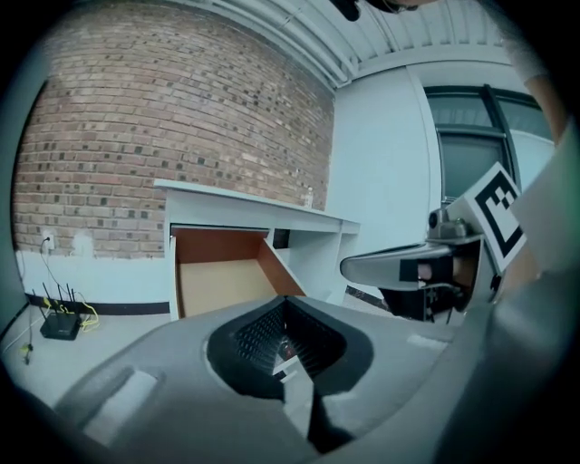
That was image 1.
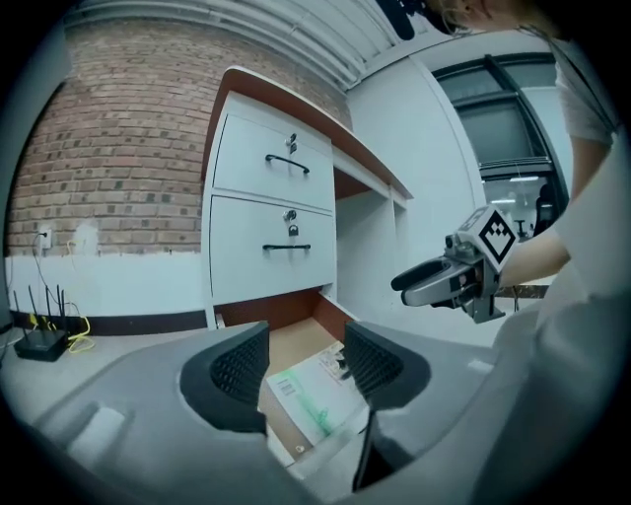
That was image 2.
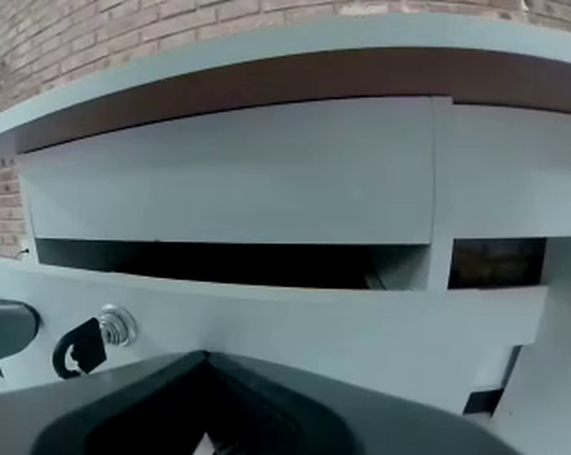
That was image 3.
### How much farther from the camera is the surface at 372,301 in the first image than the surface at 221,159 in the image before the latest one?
85 cm.

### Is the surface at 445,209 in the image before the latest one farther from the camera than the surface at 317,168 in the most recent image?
Yes.

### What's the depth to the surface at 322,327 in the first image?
6 cm.

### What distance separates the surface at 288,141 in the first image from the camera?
109 cm.

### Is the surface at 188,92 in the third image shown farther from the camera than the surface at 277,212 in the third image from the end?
No.

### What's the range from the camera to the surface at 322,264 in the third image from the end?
90 cm.

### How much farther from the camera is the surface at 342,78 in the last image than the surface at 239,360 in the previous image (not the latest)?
5 cm.

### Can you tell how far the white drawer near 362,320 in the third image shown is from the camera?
11 cm.

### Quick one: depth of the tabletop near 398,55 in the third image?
8 cm.

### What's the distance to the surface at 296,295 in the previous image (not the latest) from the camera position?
40 cm.

